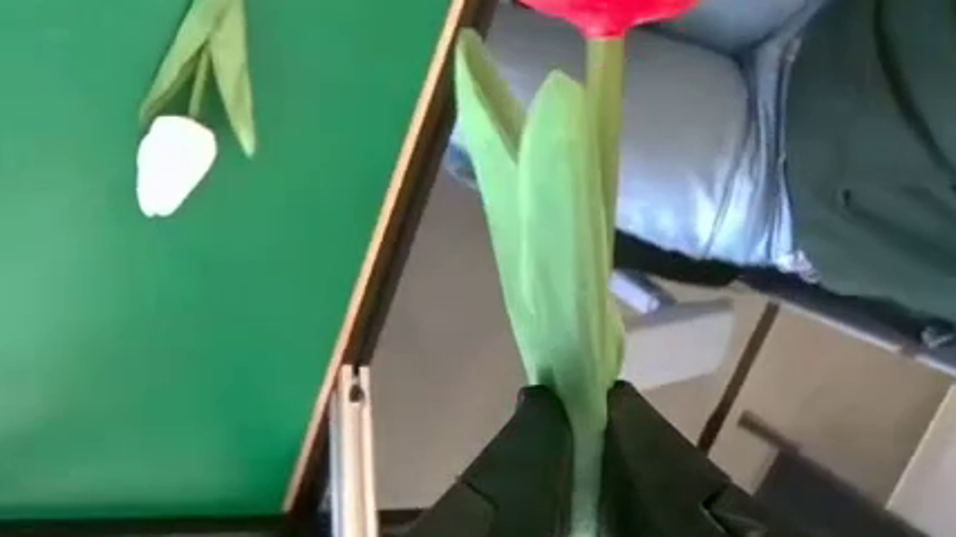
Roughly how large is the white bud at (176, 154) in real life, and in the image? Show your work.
True span ~ 4.0 cm
Edges: (176, 117), (176, 206)
Span in pixels = 206 - 117 = 89 px
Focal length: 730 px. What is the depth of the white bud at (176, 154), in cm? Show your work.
Distance from the camera = focal length * true span / span in pixels = 730 * 4.0 / 89 = 32.8 cm
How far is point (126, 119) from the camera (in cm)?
33.6
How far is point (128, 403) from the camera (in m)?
0.39
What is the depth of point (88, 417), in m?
0.38
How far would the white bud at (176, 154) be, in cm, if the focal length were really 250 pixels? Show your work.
Distance from the camera = focal length * true span / span in pixels = 250 * 4.0 / 89 = 11.2 cm
